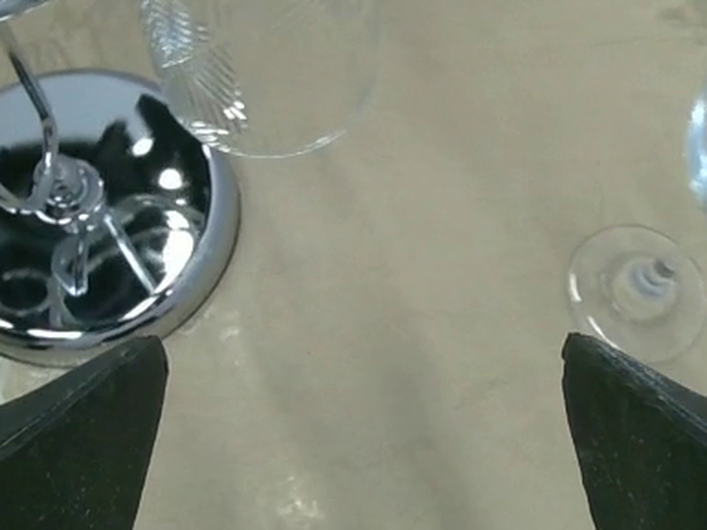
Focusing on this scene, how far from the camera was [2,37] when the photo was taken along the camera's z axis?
255 mm

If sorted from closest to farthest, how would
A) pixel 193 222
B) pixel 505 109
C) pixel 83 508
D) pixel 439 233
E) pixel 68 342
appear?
pixel 83 508 → pixel 68 342 → pixel 193 222 → pixel 439 233 → pixel 505 109

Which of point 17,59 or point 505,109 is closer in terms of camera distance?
point 17,59

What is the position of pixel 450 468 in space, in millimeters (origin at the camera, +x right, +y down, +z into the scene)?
(42, 87, 308)

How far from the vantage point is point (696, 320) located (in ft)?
1.114

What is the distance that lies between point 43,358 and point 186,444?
2.79 inches

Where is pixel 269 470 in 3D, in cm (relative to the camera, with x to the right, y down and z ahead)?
(-3.6, 8.7, 30.5)

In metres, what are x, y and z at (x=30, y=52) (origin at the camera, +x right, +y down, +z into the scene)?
(-0.169, -0.112, 0.379)

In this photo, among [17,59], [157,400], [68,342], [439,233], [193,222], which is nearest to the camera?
[157,400]

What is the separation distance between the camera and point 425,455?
12.20 inches

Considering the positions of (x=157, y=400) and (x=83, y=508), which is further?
(x=157, y=400)

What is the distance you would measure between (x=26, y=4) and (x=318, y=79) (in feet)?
0.258

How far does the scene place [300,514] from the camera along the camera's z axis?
299mm

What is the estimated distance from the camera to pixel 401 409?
1.040 feet

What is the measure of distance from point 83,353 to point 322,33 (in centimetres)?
18.8

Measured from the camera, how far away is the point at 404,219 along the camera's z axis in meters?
0.353

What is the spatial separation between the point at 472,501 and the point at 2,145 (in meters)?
0.262

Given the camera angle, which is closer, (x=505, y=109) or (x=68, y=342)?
(x=68, y=342)

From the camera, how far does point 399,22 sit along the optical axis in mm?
398

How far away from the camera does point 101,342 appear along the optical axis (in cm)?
30.5

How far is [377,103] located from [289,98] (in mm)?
182

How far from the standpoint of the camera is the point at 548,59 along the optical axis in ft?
1.293

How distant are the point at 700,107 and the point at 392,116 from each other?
0.178 meters
